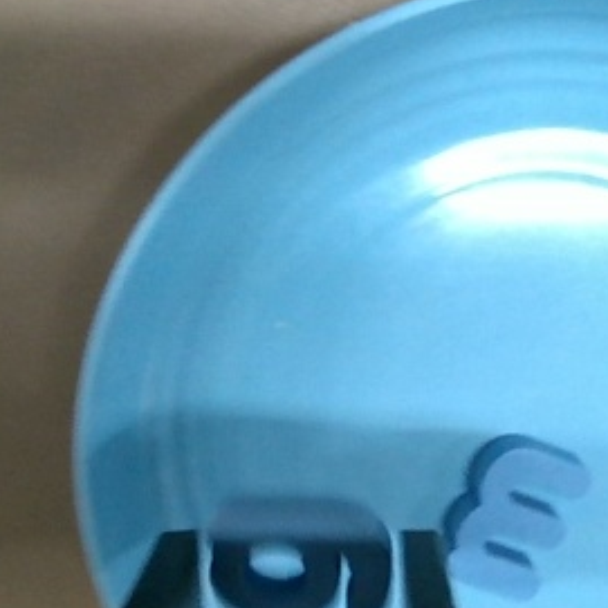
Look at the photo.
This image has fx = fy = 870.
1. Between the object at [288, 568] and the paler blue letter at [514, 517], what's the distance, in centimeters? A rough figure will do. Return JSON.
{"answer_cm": 6}
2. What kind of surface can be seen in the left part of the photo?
It is a plain brownish surface, like a tabletop.
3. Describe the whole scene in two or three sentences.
A shiny blue plate fills most of the view, with a bright reflection near its upper right. A chunky bluish piece with three prongs, shaped like an m or a 3, lies on it at the lower right. At the bottom edge, dark gripper fingers sit on either side of another chunky piece with a hole in it.
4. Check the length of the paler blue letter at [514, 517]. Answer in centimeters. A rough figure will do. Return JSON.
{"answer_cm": 4}
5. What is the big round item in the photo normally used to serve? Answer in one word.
Food
